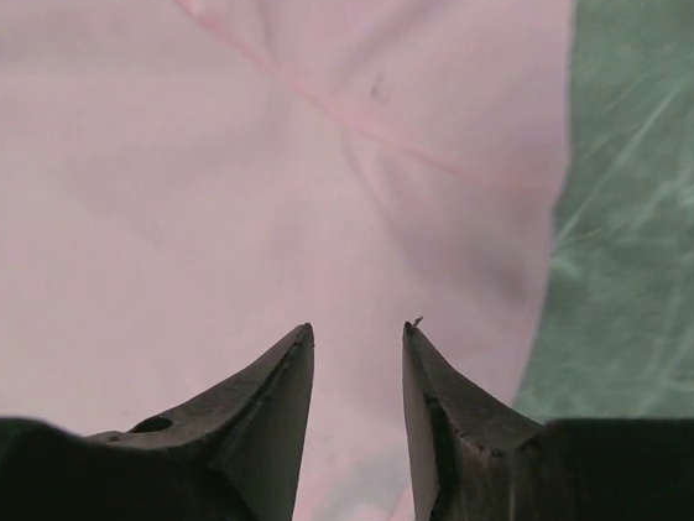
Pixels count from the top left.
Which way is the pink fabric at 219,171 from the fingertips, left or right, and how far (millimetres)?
Left by 64 millimetres.
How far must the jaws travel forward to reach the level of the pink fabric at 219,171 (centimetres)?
About 9.3 centimetres.
